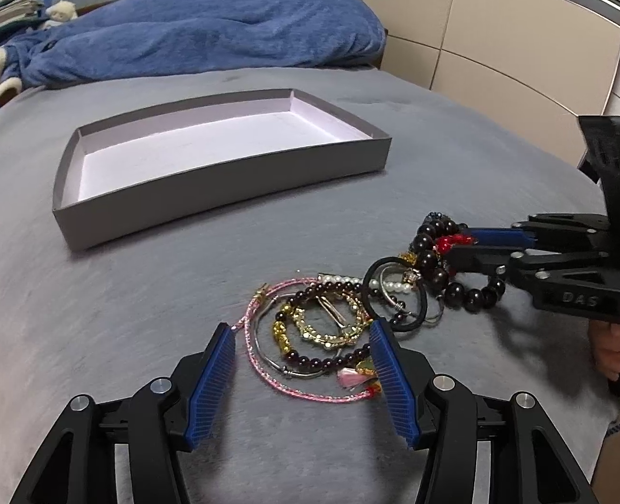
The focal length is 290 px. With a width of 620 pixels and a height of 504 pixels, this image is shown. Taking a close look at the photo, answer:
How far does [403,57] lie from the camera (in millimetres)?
1413

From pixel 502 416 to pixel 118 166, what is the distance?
330mm

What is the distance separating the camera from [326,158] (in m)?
0.231

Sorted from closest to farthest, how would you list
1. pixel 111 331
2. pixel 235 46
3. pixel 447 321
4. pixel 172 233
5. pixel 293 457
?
pixel 293 457 < pixel 111 331 < pixel 447 321 < pixel 172 233 < pixel 235 46

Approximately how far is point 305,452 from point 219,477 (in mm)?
37

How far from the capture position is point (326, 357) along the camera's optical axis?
0.134 metres

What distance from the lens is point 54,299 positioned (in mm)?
125

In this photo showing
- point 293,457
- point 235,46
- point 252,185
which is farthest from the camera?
point 235,46

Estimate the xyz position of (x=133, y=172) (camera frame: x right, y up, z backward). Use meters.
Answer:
(-0.163, 0.074, -0.231)

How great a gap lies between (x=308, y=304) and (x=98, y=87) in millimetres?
810

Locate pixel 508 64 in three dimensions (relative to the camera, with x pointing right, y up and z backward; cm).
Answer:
(89.1, 83.5, -88.6)

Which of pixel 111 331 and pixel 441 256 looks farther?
pixel 441 256

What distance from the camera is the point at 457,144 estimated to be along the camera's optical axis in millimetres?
426

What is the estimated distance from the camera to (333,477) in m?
0.091

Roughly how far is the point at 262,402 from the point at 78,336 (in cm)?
10.4

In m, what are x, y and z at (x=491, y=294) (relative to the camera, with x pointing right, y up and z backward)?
(0.121, -0.028, -0.168)

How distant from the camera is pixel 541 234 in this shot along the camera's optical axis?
168 mm

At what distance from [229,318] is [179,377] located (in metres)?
0.065

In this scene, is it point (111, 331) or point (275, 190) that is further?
point (275, 190)

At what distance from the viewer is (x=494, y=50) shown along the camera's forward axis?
3.005 ft

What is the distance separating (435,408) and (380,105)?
0.583m

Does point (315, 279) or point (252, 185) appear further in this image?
point (252, 185)

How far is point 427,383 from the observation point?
7.7cm
